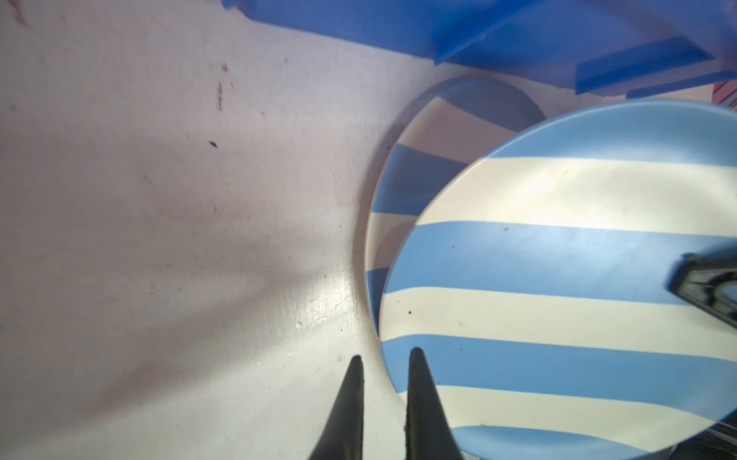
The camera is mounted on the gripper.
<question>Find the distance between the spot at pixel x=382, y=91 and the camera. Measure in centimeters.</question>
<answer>roughly 13.4 cm</answer>
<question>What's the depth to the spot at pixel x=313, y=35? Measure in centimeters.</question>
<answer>roughly 11.6 cm</answer>
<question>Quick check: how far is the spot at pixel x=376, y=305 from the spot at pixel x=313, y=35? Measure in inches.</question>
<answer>roughly 5.0 in</answer>
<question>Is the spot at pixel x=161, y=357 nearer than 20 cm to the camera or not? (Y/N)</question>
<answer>Y</answer>
